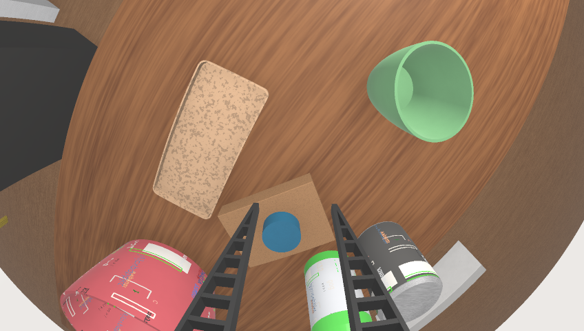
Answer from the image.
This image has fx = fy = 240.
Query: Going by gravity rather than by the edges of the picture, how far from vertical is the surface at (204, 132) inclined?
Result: About 90 degrees
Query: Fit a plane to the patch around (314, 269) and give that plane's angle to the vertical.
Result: About 0 degrees
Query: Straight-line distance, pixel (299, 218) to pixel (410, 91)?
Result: About 18 centimeters
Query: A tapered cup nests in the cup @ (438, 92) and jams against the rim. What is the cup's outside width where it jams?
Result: About 7 centimeters
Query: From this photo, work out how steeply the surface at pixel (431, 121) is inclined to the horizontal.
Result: About 85 degrees
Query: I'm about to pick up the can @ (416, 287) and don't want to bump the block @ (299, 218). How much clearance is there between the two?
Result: About 4 centimeters
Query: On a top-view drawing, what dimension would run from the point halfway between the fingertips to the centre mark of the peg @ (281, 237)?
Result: About 6 centimeters
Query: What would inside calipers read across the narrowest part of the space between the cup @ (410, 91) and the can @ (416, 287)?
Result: About 12 centimeters
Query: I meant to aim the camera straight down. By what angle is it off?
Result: About 19 degrees
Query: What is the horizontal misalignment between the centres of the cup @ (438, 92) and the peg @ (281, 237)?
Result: About 19 centimeters
